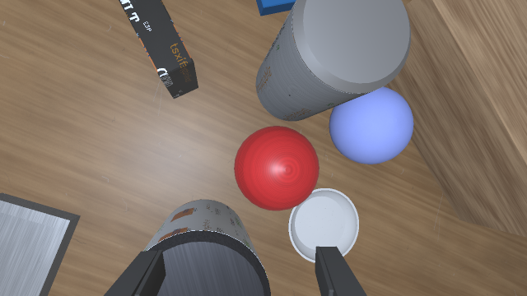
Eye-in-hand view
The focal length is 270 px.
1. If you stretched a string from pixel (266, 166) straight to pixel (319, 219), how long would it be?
About 102 mm
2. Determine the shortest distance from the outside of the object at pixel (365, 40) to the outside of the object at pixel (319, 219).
About 64 mm
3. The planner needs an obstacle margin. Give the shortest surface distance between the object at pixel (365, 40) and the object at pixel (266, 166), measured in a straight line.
About 11 mm
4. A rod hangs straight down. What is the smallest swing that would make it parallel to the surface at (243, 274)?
About 90°
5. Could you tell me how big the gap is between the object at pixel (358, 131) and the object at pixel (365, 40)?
About 5 mm
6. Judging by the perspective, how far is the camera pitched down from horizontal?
About 79°
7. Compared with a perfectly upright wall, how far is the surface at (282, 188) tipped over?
About 67°
